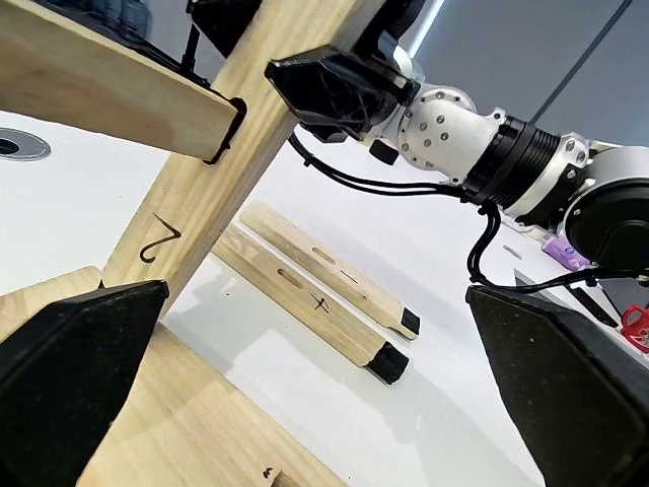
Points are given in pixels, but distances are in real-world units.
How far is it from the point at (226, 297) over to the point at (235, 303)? 10 millimetres
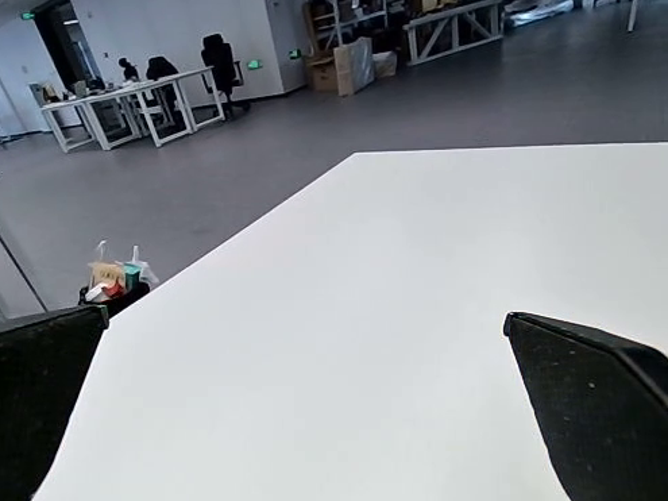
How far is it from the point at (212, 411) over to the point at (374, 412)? 105 millimetres
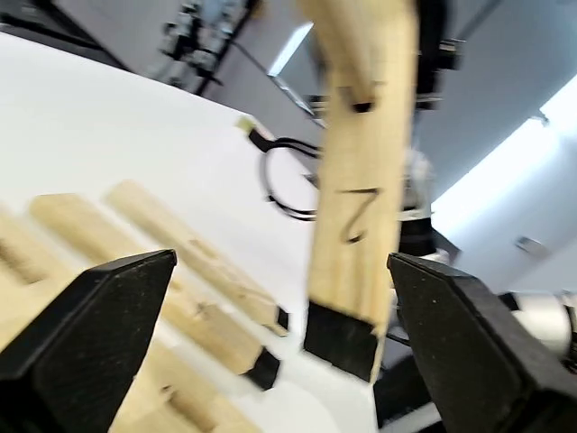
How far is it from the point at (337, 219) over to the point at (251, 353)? 170 millimetres
